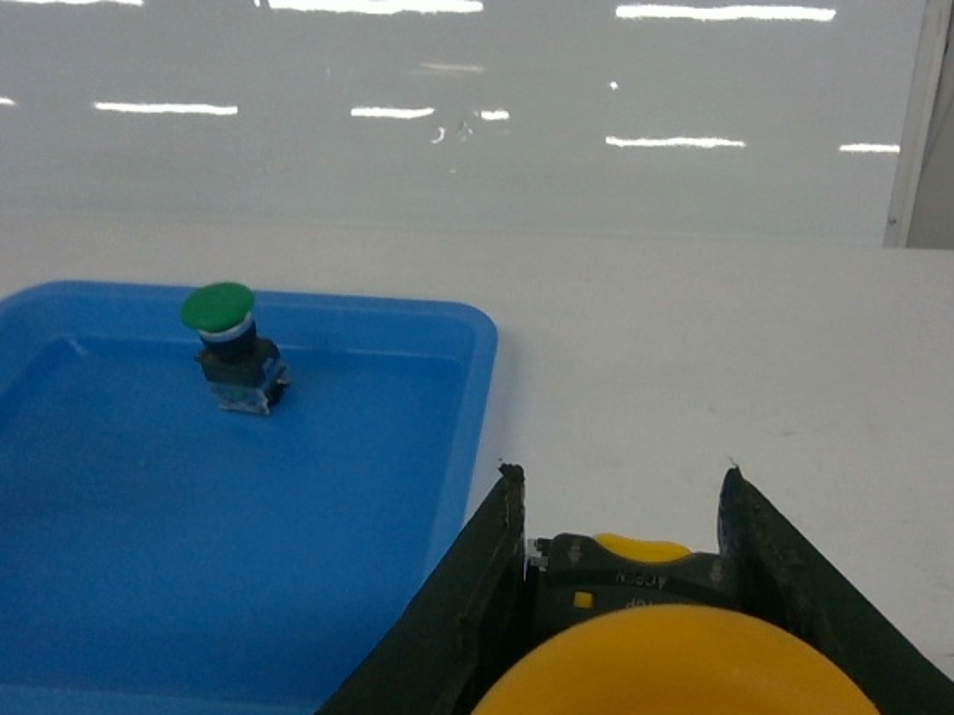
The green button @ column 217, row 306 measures 3.8cm across.
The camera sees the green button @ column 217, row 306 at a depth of 37.1cm.
